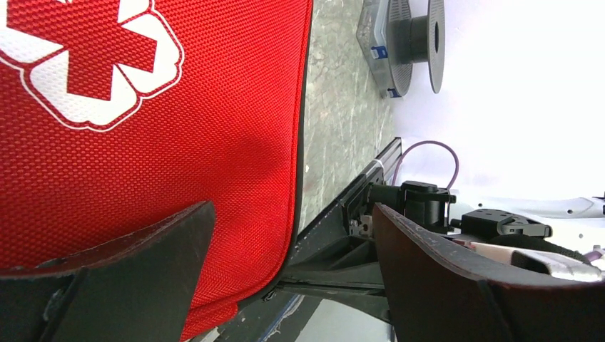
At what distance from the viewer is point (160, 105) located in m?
0.120

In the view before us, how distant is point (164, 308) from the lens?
0.336ft

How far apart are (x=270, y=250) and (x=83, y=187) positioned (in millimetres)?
109

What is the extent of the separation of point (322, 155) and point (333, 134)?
48mm

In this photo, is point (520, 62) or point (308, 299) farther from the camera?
point (520, 62)

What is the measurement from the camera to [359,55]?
529mm

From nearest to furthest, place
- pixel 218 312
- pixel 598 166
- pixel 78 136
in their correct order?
1. pixel 78 136
2. pixel 218 312
3. pixel 598 166

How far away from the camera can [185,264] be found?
12.0 centimetres

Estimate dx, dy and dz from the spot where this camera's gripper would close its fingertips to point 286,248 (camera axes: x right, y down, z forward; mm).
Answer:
(-4, 31, 49)

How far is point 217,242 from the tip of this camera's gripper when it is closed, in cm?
4.1

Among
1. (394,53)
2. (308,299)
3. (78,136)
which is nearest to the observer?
(78,136)

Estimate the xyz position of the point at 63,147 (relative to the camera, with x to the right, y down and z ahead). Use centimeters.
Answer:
(-7.5, -0.8, 9.6)

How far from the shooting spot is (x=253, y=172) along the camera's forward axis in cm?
16.8

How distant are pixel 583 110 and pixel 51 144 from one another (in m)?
0.816

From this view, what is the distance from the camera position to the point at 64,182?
0.321 feet

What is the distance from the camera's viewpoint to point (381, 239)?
133 mm

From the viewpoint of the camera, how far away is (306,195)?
1.315ft

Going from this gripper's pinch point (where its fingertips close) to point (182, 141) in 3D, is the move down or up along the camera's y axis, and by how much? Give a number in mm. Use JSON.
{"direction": "up", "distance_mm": 31}

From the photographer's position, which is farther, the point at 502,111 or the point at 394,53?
the point at 502,111

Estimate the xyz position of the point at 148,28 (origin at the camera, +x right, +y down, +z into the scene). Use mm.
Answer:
(-56, -52, 110)

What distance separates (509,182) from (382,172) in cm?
31.7

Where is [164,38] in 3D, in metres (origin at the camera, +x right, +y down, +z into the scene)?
(-0.052, -0.051, 0.116)

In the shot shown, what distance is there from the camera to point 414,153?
0.802m

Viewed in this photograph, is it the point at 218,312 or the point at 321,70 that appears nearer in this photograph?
the point at 218,312

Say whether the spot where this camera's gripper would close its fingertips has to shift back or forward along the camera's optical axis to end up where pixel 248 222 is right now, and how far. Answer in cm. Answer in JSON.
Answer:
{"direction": "forward", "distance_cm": 2.1}

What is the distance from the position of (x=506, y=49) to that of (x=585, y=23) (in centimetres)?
12.0

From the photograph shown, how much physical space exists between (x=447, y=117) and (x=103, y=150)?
2.486 ft
